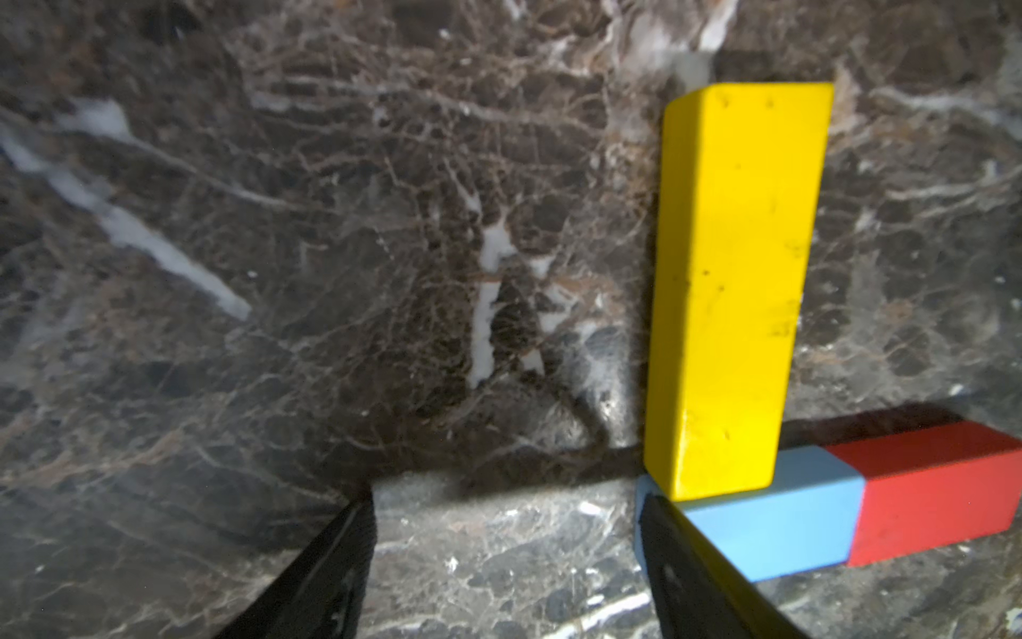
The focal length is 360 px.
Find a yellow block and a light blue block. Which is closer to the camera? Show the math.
Yellow block: at (743, 134), depth ≈ 7.1 cm
Light blue block: at (782, 529), depth ≈ 9.6 cm
Comparison: 7.1 < 9.6
Answer: yellow block
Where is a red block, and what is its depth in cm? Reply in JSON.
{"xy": [906, 469], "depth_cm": 10.0}
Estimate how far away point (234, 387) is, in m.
0.081
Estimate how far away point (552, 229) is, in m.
0.084
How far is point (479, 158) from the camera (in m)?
0.078
